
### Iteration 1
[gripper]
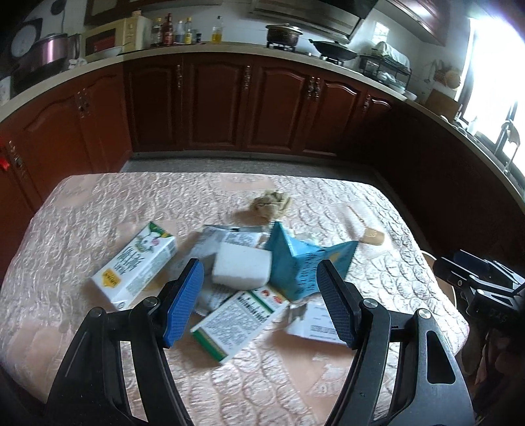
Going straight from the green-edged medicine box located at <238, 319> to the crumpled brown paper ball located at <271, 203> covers 0.18 m.
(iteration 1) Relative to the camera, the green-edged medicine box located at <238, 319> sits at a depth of 0.19 m.
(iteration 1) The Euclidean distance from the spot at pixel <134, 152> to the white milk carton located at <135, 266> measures 1.36 m.

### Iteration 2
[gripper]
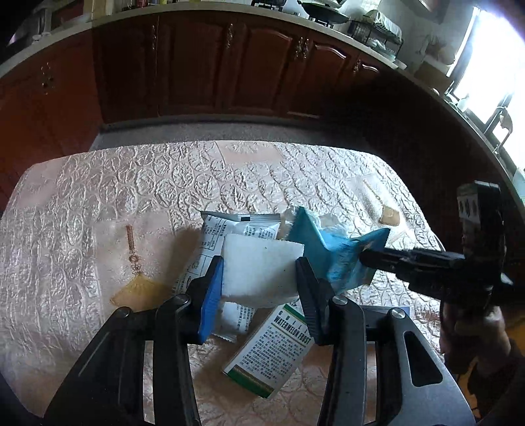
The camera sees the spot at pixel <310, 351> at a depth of 0.17 m.
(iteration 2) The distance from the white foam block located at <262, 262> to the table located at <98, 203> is 0.23 m.
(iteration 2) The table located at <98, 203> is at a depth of 0.20 m.
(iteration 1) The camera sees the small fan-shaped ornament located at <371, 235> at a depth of 0.34 m.
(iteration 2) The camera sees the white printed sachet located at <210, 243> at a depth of 0.18 m.
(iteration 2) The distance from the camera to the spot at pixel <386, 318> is 0.06 m.
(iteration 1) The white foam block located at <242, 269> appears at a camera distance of 0.20 m.
